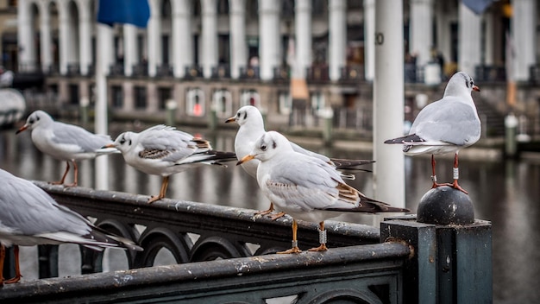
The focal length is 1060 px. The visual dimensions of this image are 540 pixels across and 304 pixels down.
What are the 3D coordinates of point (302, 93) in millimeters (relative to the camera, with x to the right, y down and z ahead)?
(1438, -2589, 47250)

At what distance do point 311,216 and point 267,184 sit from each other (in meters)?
0.28

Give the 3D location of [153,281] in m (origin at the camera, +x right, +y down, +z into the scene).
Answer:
(-0.49, 0.54, 4.48)

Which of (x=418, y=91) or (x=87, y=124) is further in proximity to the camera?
(x=87, y=124)

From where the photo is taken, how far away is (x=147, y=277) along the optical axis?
4.49 metres

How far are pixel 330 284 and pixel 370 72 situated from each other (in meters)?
41.7

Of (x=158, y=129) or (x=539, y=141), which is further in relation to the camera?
(x=539, y=141)

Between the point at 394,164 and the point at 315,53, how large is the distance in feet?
153

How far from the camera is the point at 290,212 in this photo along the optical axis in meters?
5.26

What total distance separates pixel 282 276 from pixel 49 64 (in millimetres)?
65116

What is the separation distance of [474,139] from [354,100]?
41.0m

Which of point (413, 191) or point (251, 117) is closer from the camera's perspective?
point (251, 117)

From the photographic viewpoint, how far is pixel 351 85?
153ft

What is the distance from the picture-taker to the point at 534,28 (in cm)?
4231

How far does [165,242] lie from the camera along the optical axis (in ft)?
24.8

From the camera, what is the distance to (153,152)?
26.2ft

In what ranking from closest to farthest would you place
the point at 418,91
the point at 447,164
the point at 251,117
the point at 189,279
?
the point at 189,279, the point at 251,117, the point at 447,164, the point at 418,91

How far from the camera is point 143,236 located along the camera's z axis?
7.71 meters

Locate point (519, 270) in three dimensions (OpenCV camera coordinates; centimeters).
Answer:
(365, 173, 1552)

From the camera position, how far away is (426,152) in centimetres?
607

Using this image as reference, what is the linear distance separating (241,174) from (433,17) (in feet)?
72.7

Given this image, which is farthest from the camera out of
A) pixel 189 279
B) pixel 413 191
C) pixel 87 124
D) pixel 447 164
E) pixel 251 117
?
pixel 87 124

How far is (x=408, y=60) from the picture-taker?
147 feet
